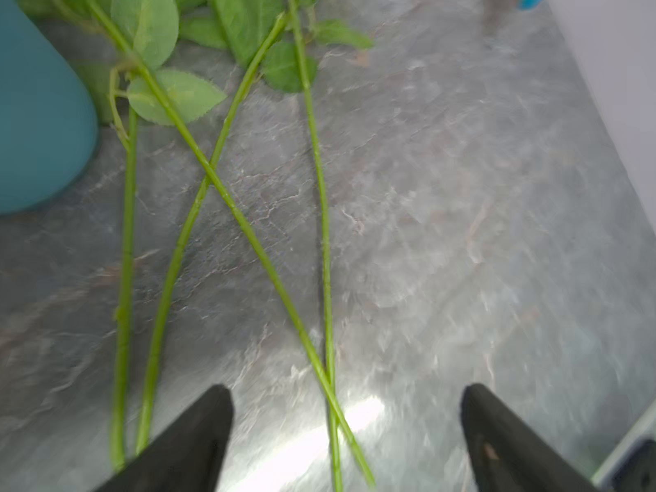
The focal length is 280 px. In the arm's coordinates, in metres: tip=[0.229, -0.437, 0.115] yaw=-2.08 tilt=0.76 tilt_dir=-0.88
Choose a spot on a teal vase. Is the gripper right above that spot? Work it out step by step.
Teal vase: at (20, 111)
Where the gripper would land: (296, 356)
Gap right in the picture ≈ -0.129 m
Gap up in the picture ≈ 0.106 m
Picture right, in the arm's axes = (cos(yaw), sin(yaw)) = (cos(-2.08), sin(-2.08)) = (-0.487, -0.873)
Picture up, in the arm's axes = (-sin(yaw), cos(yaw)) = (0.873, -0.487)
Move = gap right × picture right + gap up × picture up = -0.129 × (-0.487, -0.873) + 0.106 × (0.873, -0.487) = (0.155, 0.061) m
Goal = tip + move = (0.229, -0.437) + (0.155, 0.061) = (0.384, -0.376) m
Distance to move = √(0.155² + 0.061²) = 0.167 m
Lined up (within 0.02 m)? 0.167 ≥ 0.02, so no
